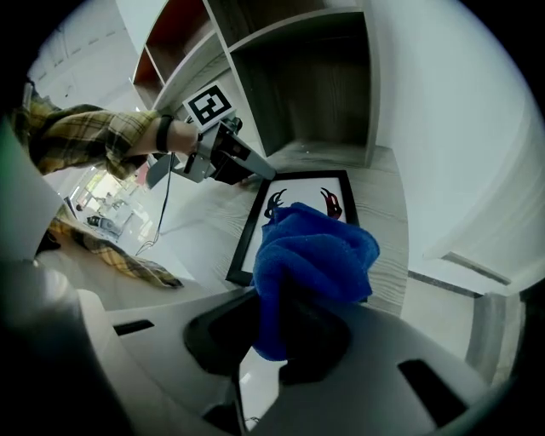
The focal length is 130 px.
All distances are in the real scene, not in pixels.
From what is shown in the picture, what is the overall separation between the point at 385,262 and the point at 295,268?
114 mm

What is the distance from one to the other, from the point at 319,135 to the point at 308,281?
1.317 feet

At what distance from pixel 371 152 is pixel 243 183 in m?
0.27

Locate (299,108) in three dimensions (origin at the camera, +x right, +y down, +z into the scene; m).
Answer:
(0.075, -0.316, 0.296)

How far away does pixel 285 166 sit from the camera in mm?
285

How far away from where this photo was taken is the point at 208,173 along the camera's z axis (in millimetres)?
204

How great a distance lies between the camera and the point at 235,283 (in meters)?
0.15

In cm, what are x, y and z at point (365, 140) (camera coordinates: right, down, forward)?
(24.9, -21.1, 27.0)

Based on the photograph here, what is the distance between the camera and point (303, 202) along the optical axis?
195 millimetres

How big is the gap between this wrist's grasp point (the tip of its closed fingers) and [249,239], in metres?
0.08

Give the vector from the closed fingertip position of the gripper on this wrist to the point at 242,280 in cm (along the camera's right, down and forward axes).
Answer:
(-3.1, 2.4, 4.3)

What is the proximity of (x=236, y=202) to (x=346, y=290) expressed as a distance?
8.83 inches

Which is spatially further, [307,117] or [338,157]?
[307,117]

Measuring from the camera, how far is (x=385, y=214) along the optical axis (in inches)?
5.93

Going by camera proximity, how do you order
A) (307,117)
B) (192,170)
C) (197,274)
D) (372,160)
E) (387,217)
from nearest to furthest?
1. (387,217)
2. (197,274)
3. (192,170)
4. (372,160)
5. (307,117)

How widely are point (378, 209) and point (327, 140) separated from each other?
26.9 cm

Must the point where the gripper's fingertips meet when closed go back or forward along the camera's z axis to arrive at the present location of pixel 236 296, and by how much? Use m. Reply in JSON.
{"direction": "back", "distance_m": 0.028}

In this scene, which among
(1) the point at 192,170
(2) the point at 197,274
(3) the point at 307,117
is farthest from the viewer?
(3) the point at 307,117

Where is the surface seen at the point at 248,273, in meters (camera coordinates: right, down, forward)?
(-0.031, 0.069, 0.153)

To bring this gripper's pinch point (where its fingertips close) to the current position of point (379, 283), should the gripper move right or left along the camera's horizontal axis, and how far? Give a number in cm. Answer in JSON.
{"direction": "right", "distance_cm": 12.2}

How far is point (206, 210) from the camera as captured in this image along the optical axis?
0.849ft

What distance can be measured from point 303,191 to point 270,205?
6.1 cm

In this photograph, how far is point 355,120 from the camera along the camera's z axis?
0.25 m

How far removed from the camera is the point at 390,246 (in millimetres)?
124

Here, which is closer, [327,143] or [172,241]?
[172,241]

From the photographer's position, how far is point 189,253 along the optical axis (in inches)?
7.91
